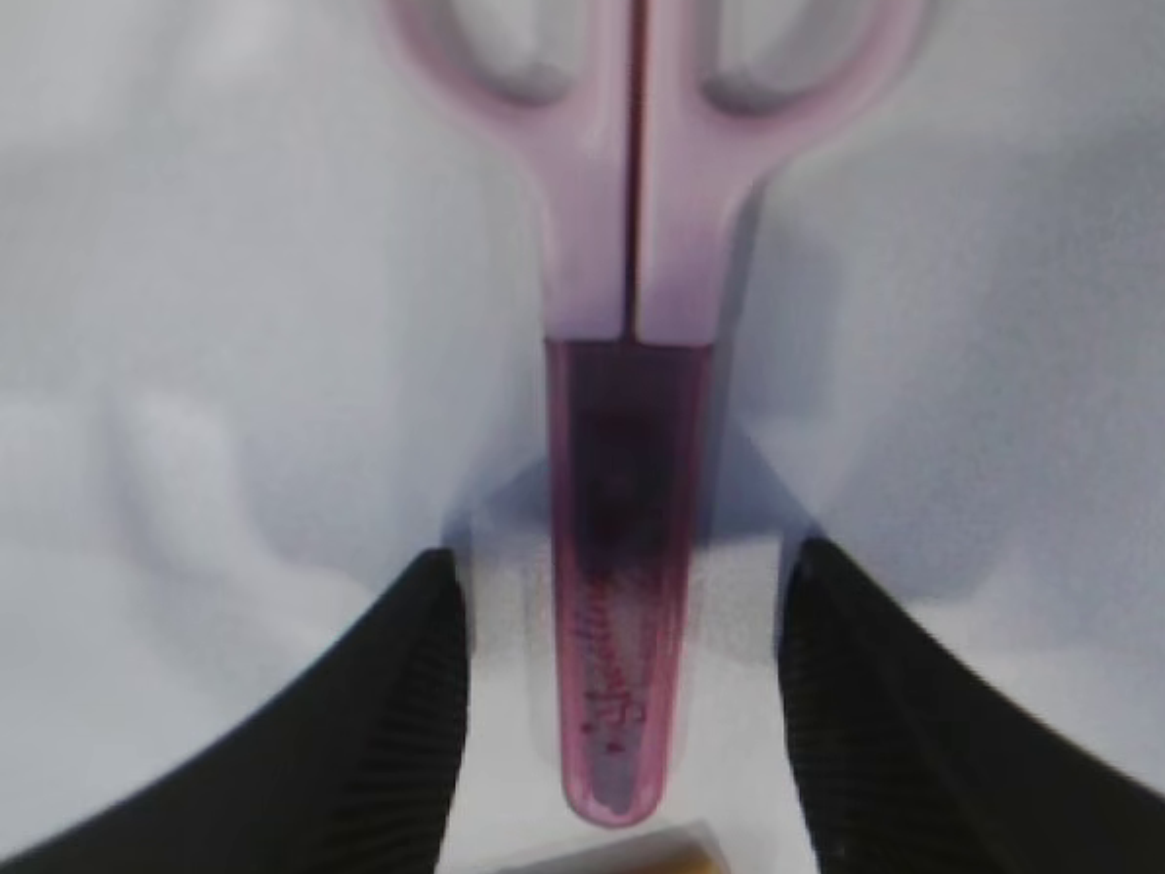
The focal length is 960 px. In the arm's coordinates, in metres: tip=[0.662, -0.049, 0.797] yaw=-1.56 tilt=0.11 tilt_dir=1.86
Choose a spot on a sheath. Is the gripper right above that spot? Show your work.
Sheath: pixel (626, 528)
Going straight down, the gripper lands at: (619, 573)
Error right in the picture ≈ 0.001 m
Error up in the picture ≈ 0.011 m
Picture right, in the arm's axes = (cos(yaw), sin(yaw)) = (cos(-1.56), sin(-1.56)) = (0.011, -1.000)
Picture up, in the arm's axes = (-sin(yaw), cos(yaw)) = (1.000, 0.011)
Move = error right × picture right + error up × picture up = 0.001 × (0.011, -1.000) + 0.011 × (1.000, 0.011) = (0.011, -0.001) m
Goal = tip + move = (0.662, -0.049) + (0.011, -0.001) = (0.673, -0.050) m
Distance to move = √(0.011² + (-0.001)²) = 0.011 m
Lined up (within 0.02 m)? 0.011 < 0.02, so yes
